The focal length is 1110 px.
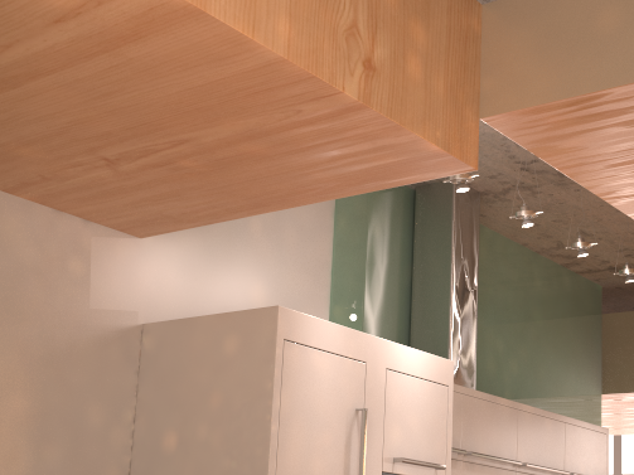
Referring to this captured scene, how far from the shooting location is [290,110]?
10.4ft

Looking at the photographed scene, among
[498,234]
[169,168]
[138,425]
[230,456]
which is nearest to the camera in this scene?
[169,168]

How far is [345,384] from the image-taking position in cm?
427

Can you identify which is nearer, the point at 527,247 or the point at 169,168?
the point at 169,168

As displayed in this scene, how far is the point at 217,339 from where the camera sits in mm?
4177

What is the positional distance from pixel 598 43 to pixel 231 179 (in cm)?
126

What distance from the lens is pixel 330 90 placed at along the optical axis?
3.04 metres

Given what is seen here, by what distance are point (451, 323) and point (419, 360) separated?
1.06m

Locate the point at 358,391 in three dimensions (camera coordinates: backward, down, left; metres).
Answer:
(-4.32, 0.60, -0.16)

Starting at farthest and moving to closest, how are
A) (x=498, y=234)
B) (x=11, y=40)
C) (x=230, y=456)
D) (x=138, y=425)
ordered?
(x=498, y=234), (x=138, y=425), (x=230, y=456), (x=11, y=40)

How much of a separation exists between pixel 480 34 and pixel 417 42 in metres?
0.40

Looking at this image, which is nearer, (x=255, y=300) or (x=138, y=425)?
(x=138, y=425)

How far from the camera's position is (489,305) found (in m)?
6.60

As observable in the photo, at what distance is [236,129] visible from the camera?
3.34m

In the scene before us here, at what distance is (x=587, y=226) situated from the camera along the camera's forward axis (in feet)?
21.5

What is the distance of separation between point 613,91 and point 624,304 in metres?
5.28

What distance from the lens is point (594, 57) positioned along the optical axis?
3.39m

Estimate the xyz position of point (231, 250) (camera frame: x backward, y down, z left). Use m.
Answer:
(-4.93, 0.06, 0.38)

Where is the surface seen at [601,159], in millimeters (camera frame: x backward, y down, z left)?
(-3879, -270, -990)

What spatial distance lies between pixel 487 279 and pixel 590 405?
1510mm

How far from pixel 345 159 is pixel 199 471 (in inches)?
52.6

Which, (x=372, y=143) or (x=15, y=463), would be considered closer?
(x=372, y=143)

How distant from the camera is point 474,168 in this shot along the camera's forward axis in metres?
3.54
